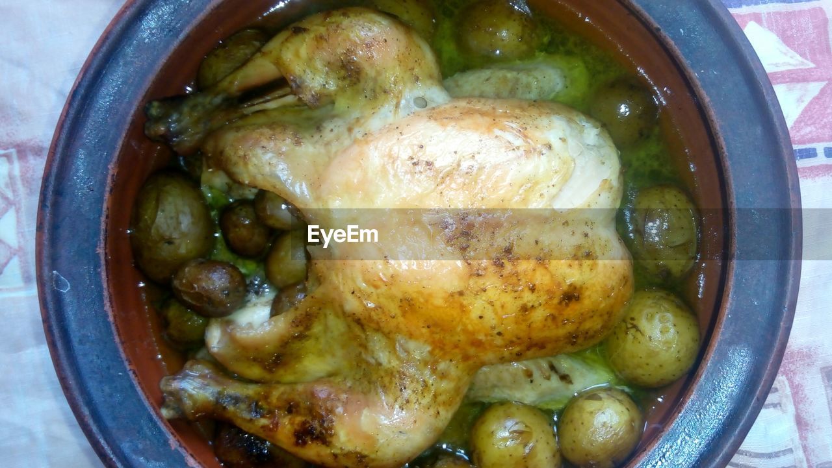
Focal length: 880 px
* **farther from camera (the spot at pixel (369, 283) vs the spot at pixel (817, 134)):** spot at pixel (817, 134)
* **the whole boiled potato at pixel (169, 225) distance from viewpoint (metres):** 0.47
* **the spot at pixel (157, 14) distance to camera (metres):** 0.44
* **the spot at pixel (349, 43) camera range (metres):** 0.46
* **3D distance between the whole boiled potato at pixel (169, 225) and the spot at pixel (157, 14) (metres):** 0.11
